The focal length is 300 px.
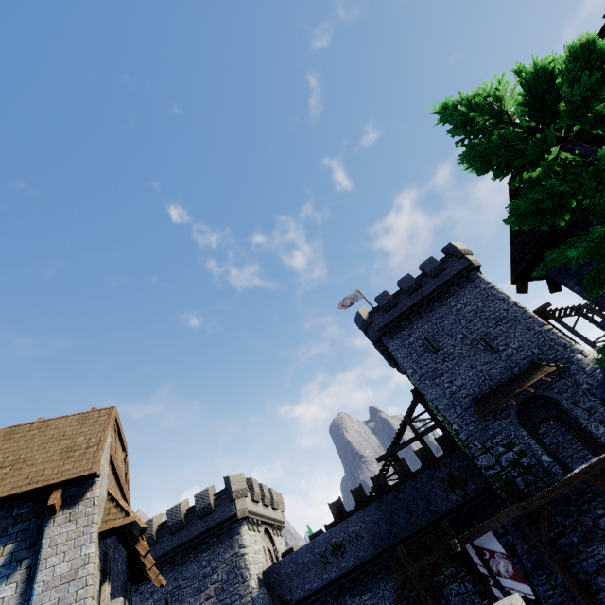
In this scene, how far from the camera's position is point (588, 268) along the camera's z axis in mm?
7969

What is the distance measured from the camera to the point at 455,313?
24734mm

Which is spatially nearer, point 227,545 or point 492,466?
point 492,466

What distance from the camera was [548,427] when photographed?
24516mm

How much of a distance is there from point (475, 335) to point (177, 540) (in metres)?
28.3

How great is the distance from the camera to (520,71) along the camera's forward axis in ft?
20.3

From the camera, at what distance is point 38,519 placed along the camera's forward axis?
22.6 ft

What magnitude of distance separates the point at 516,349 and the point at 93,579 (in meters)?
24.7

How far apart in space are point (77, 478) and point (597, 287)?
11.9 metres

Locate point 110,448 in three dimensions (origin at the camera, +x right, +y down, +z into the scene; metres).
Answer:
(-5.76, 4.38, 9.06)

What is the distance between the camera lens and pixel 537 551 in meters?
15.6

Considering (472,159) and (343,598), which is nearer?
(472,159)

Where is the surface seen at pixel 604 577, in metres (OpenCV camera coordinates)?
(14.20, 12.91, 14.22)

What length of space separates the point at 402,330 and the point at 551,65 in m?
21.9

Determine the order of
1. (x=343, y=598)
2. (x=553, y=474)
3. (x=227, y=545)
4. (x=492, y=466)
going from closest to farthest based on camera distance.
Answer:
(x=553, y=474) → (x=492, y=466) → (x=343, y=598) → (x=227, y=545)

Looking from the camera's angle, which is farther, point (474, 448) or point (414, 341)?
point (414, 341)

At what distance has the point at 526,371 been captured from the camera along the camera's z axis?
20.3m

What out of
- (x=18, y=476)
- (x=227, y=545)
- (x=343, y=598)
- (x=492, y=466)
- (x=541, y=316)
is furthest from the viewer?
(x=541, y=316)

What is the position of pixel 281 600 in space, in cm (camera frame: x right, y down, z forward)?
(-151, 2114, 2144)

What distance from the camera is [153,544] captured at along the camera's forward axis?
947 inches

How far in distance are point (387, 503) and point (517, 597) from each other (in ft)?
49.6

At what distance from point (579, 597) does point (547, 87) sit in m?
19.7

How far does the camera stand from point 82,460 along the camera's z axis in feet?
25.7
